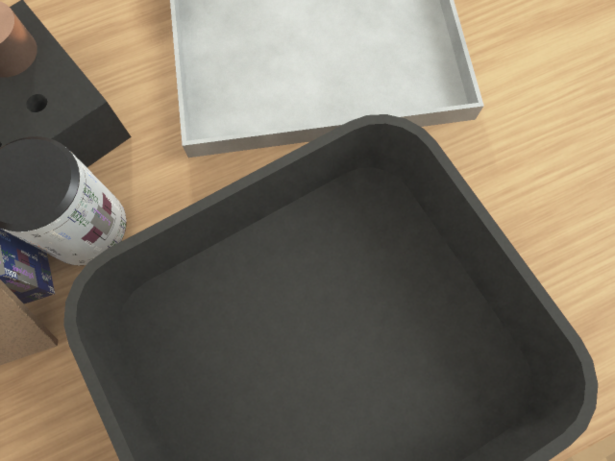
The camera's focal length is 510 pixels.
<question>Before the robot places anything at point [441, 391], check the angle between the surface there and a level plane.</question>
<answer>0°</answer>
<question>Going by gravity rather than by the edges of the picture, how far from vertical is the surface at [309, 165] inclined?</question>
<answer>0°</answer>
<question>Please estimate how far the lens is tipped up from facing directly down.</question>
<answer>17°</answer>
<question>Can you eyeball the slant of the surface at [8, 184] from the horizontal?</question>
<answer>0°</answer>
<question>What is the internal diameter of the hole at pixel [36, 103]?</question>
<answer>0.7 inches</answer>
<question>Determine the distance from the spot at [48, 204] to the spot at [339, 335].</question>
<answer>9.7 inches</answer>
